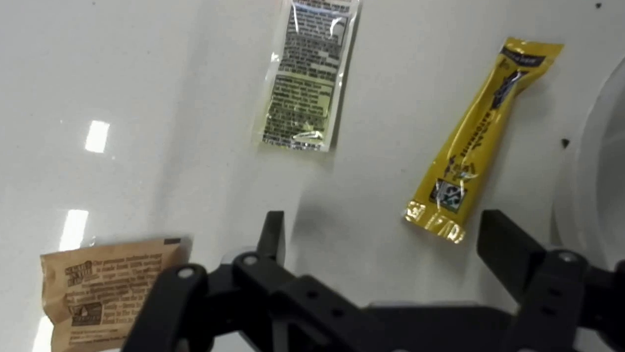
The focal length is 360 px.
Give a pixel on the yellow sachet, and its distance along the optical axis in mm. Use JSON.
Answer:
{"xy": [469, 140], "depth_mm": 168}

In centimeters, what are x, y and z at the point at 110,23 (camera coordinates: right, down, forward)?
(-9.6, -7.2, 17.4)

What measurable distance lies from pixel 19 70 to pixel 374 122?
0.552 feet

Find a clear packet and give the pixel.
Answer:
(305,81)

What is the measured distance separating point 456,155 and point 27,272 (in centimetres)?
20.2

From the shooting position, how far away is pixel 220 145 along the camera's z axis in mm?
172

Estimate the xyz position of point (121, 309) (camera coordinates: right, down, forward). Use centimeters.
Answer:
(-8.3, 5.8, 15.9)

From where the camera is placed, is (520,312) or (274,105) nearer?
(520,312)

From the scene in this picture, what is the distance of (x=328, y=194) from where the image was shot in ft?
0.567

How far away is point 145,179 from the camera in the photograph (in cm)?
16.9

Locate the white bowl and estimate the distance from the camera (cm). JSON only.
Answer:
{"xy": [607, 175], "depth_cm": 17.8}

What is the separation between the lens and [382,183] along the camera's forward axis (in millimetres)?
174

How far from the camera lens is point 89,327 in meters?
0.159

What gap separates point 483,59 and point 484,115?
0.108 feet

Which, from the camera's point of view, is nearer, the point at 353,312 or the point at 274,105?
the point at 353,312

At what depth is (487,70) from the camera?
0.592ft

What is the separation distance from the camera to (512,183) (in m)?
0.177

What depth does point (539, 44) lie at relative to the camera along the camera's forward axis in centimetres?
17.4

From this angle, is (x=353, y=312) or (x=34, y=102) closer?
(x=353, y=312)

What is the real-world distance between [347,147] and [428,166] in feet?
0.134

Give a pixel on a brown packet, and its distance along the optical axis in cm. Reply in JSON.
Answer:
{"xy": [106, 289], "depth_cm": 15.8}
